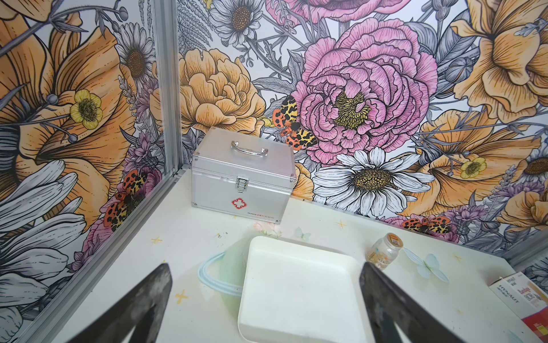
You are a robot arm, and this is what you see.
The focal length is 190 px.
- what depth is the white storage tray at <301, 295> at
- Looks like 41.5 centimeters.
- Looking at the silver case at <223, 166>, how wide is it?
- It measures about 24.8 centimeters.
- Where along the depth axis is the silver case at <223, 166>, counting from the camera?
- It's 45.4 centimeters away.
